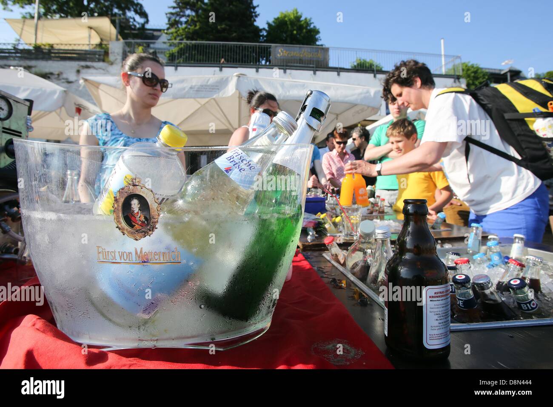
Depth reading at the bottle with blue cap at column 380, row 258?
A) 114.4 centimeters B) 66.1 centimeters
=> B
Depth reading at the brown beer bottle at column 427, row 285?
A) 79.6 centimeters B) 22.7 centimeters C) 42.5 centimeters D) 149.3 centimeters
=> C
Depth reading at the bottle with yellow cap at column 147, row 169?
A) 82.1 centimeters B) 43.5 centimeters
=> B
Depth reading at the champagne bottle at column 272, row 226?
A) 45.3 centimeters B) 64.6 centimeters
=> A
Depth reading at the black sunglasses at column 152, row 81?
A) 166.8 centimeters B) 112.3 centimeters
=> B
To grasp the champagne bottle at column 272, row 226, what opening width is needed?
A) 4.1 centimeters B) 7.1 centimeters
=> B
Tell me how long the brown beer bottle at column 427, row 285 is, end to end.
A) 18.6 centimeters B) 10.9 centimeters C) 6.4 centimeters
=> A
